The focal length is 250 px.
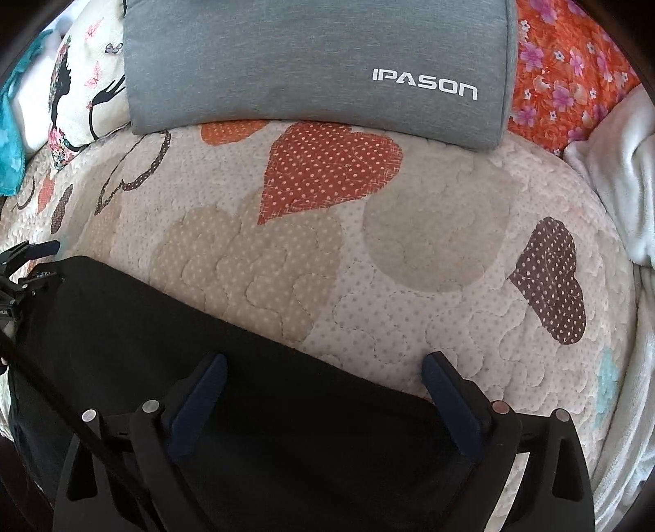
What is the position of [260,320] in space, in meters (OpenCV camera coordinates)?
(-0.030, 0.019, 0.118)

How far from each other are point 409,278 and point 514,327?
65 mm

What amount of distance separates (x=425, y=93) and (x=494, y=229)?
0.096m

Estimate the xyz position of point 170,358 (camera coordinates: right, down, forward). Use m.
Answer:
(-0.081, 0.040, 0.111)

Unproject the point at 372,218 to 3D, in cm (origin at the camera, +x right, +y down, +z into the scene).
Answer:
(2.6, -3.3, 12.8)

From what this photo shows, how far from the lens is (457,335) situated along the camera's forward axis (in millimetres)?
106

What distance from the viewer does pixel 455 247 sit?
0.388 ft

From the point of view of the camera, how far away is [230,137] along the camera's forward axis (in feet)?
0.547

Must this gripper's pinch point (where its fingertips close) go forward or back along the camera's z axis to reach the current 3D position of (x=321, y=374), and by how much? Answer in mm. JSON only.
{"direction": "back", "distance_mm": 23}

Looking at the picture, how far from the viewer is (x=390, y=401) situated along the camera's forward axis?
10.0cm

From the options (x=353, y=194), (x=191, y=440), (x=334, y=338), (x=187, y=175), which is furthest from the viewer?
(x=187, y=175)

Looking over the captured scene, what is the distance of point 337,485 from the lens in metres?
0.086

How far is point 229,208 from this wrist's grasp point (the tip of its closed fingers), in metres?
0.100

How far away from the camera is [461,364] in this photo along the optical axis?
0.101 m

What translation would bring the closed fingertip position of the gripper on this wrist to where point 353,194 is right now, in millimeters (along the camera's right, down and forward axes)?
(15, -85, 5)

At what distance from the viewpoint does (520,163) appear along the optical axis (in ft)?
0.432

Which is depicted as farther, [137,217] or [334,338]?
[137,217]

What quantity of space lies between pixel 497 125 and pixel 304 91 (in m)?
0.136

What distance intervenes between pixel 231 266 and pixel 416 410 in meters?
0.116

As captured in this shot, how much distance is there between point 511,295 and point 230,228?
0.525ft

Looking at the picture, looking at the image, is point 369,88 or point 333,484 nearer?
point 333,484

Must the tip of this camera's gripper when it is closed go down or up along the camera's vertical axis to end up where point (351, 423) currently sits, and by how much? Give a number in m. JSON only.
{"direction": "down", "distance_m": 0.025}

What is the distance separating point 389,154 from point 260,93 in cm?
11.1

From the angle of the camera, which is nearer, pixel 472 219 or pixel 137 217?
pixel 472 219

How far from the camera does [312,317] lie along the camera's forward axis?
11.6 centimetres

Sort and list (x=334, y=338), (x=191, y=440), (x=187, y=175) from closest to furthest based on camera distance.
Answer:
(x=191, y=440), (x=334, y=338), (x=187, y=175)

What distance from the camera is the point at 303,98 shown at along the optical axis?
5.75 inches
